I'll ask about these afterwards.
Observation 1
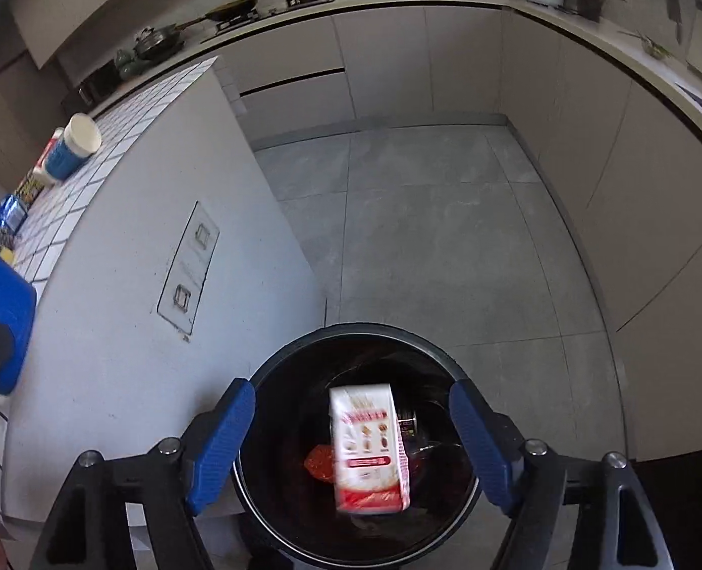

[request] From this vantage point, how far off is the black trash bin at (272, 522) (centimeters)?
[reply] 21.8
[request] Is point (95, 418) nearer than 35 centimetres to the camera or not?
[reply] yep
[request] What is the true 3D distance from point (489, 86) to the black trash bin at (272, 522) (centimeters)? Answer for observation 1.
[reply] 188.2
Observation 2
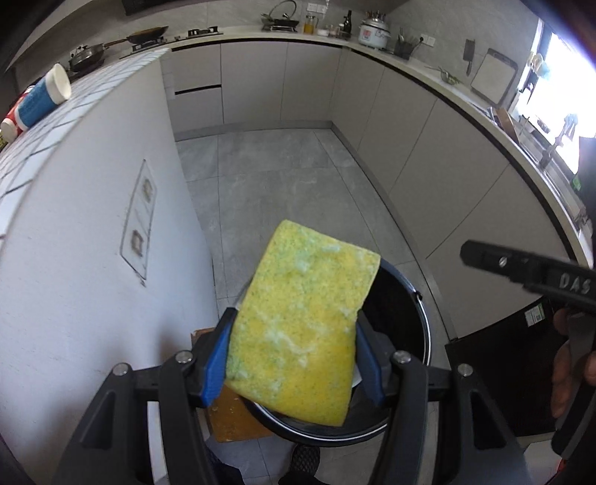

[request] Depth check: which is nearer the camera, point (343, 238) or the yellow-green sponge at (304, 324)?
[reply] yellow-green sponge at (304, 324)
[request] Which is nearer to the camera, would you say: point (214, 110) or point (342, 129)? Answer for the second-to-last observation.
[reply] point (214, 110)
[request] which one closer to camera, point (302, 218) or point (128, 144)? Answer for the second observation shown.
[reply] point (128, 144)
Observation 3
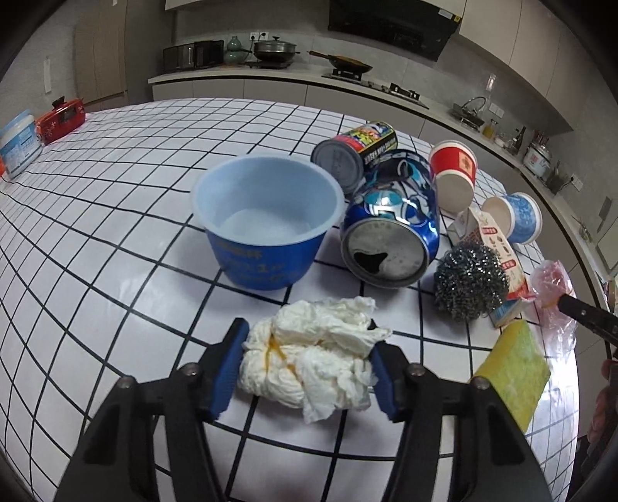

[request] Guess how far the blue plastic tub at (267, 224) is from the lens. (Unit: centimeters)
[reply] 17.4
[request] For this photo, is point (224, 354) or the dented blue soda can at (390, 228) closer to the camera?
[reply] point (224, 354)
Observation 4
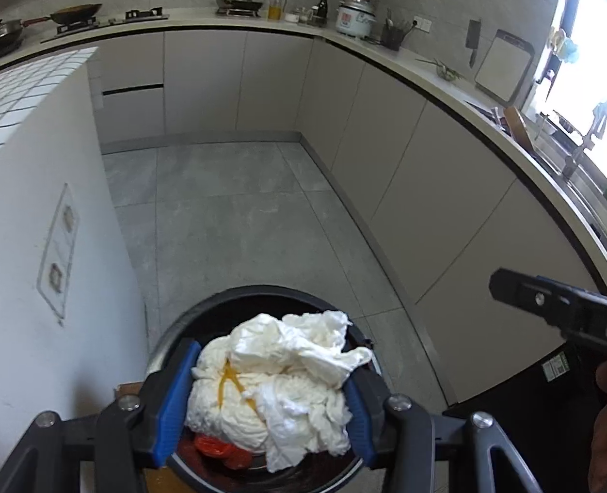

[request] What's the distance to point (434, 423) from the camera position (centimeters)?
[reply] 7.0
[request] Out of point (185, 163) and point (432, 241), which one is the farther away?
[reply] point (185, 163)
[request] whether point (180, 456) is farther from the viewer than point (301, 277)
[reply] nope
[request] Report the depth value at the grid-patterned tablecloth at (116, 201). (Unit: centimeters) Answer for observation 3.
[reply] 17.3
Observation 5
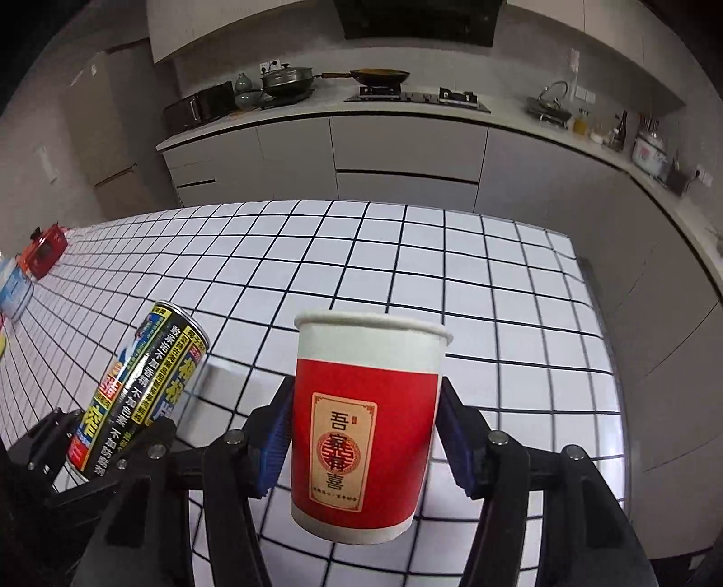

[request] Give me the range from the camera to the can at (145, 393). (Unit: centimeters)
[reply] 11.2
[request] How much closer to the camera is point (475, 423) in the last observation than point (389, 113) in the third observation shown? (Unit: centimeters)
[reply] 110.0
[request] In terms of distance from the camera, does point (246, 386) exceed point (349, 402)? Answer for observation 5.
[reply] yep
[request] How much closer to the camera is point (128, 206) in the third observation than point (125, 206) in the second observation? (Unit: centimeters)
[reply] 5.8
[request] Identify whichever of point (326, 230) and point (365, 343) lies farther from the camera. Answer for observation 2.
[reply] point (326, 230)
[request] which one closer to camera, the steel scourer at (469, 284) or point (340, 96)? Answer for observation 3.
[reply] steel scourer at (469, 284)
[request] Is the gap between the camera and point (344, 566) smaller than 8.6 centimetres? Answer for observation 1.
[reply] nope
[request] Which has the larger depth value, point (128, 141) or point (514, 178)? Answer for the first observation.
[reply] point (514, 178)
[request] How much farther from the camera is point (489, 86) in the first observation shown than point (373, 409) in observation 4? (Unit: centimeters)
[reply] 122.8
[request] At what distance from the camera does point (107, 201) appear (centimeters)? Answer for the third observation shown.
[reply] 17.2
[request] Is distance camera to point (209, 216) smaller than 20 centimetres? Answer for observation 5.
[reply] nope
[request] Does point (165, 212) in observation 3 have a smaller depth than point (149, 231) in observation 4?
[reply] yep
